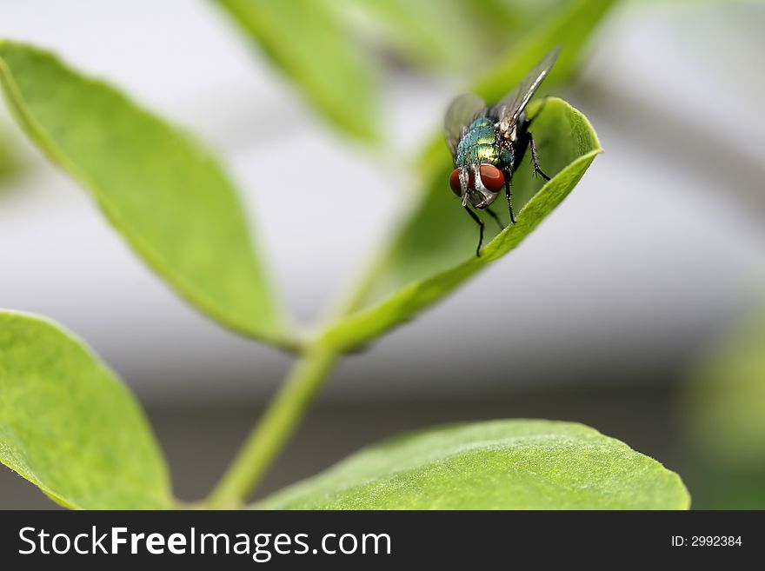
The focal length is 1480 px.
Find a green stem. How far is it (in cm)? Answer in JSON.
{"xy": [273, 429], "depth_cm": 9.2}
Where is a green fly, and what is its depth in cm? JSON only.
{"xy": [493, 143], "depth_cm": 8.7}
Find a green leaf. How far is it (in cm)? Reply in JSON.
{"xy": [490, 472], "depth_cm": 7.0}
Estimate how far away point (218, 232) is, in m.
0.096
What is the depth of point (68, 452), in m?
0.079
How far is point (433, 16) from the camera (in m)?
0.123
